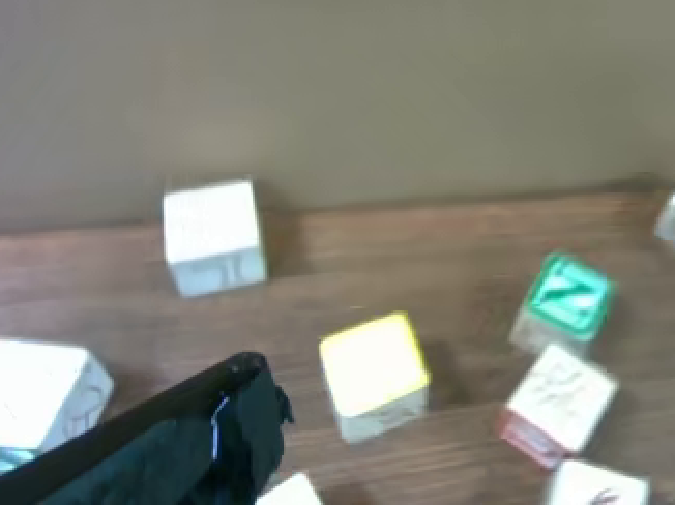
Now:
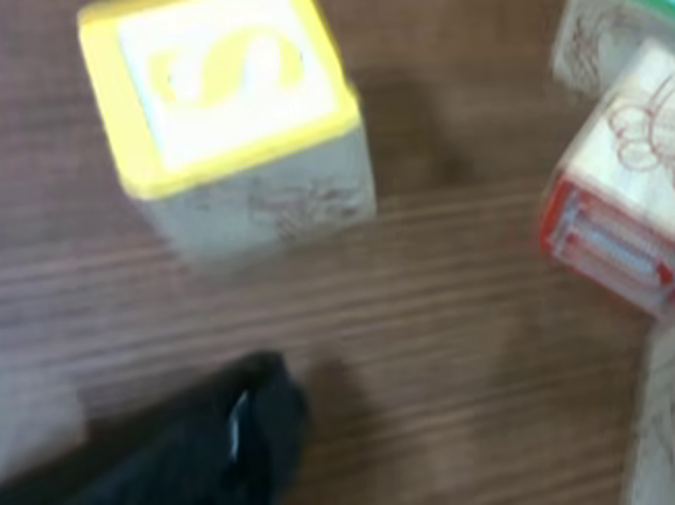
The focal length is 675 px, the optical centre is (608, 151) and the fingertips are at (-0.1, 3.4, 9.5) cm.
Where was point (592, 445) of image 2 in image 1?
out of view
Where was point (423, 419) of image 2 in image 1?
out of view
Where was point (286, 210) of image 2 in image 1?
[389, 419]
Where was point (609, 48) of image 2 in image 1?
[537, 336]
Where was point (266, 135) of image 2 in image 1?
[390, 393]
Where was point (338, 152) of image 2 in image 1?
[415, 396]
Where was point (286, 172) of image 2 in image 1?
[393, 405]
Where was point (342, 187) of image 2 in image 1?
[414, 410]
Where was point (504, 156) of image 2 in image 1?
[485, 387]
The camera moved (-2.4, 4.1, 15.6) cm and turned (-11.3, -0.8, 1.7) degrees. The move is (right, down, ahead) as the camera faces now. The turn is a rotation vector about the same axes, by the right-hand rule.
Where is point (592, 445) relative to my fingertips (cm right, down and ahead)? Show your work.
Same point in image 1: out of view, so can't triangulate
Estimated depth ≈ 11.1 cm
Right of the camera = (x - centre x) * depth / focal length = (592 - 608) * 11.1 / 675 = -0.3 cm
Down from the camera = (y - centre y) * depth / focal length = (445 - 151) * 11.1 / 675 = 4.8 cm
Offset = (right, down, depth) - fingertips = (-0.3, 4.8, 11.1) - (-0.1, 3.4, 9.5) = (-0.2, 1.4, 1.6) cm
Between the fingers? no
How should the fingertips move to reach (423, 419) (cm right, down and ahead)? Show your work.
Same point in image 1: out of view, so can't triangulate
Estimated depth ≈ 10.7 cm
Right of the camera = (x - centre x) * depth / focal length = (423 - 608) * 10.7 / 675 = -2.9 cm
Down from the camera = (y - centre y) * depth / focal length = (419 - 151) * 10.7 / 675 = 4.2 cm
Offset = (right, down, depth) - fingertips = (-2.9, 4.2, 10.7) - (-0.1, 3.4, 9.5) = (-2.8, 0.8, 1.2) cm
Between the fingers? maybe
